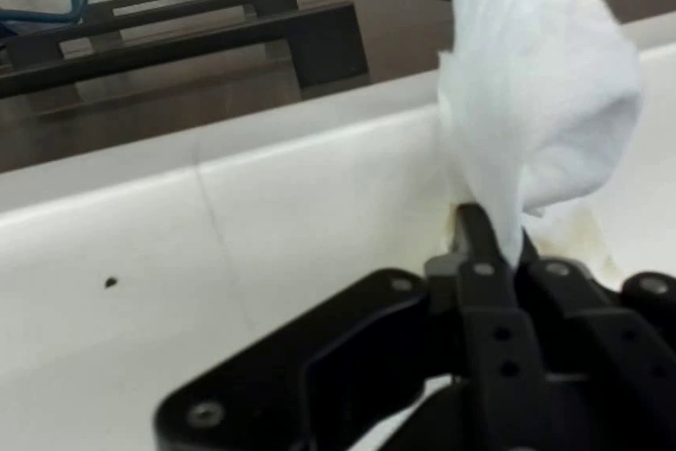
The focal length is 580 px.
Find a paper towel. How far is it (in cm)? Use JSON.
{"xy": [540, 73], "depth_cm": 14.3}
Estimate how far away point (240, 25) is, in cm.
26.5
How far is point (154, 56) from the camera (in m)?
0.259
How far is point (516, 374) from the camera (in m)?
0.087
